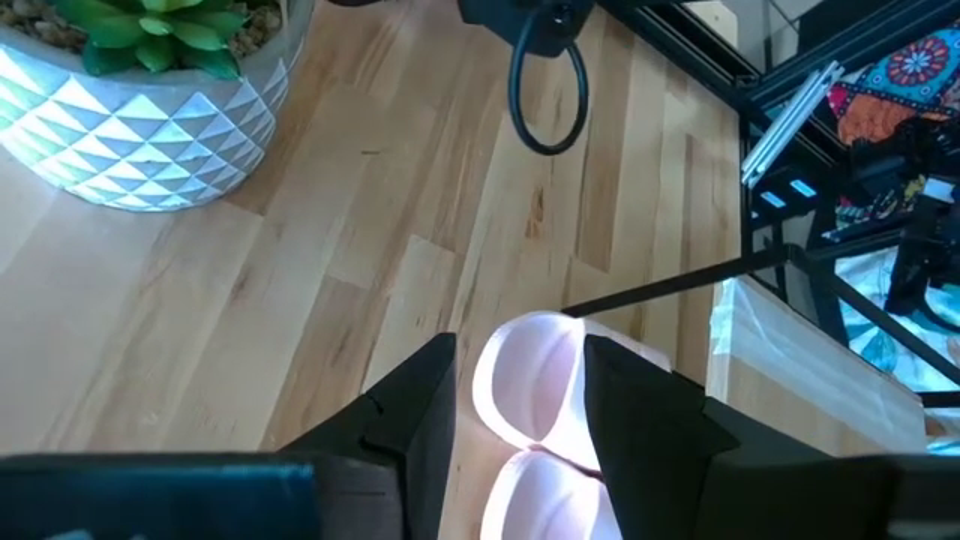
the plant near [158, 27] offset from fingertips: left 11 cm, up 8 cm, forward 7 cm
